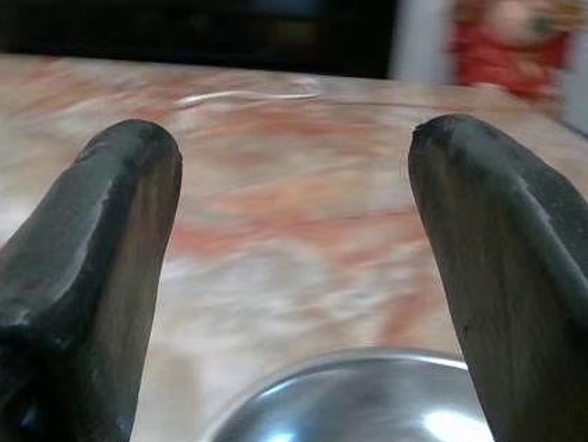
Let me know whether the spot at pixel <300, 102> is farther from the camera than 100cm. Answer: No.
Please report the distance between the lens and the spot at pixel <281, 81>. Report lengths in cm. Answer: About 86.1cm.
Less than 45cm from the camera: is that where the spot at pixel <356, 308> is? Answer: Yes.
